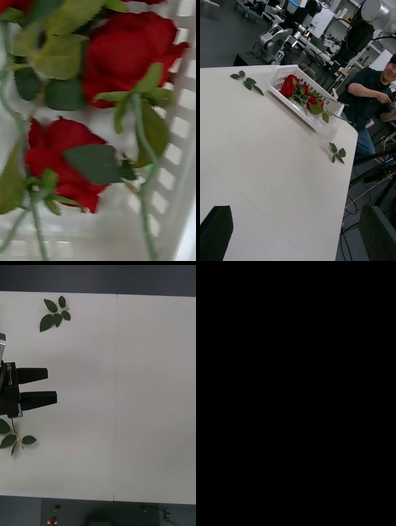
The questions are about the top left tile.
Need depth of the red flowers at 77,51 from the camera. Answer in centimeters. Approximately 23.3 centimeters.
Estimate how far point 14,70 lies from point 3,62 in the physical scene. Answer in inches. Approximately 1.1 inches.
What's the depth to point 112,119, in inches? Approximately 12.9 inches.
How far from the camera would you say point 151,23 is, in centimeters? Approximately 24.7 centimeters.
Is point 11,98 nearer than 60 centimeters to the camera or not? Yep.
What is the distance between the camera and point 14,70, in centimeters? Approximately 26.0 centimeters.
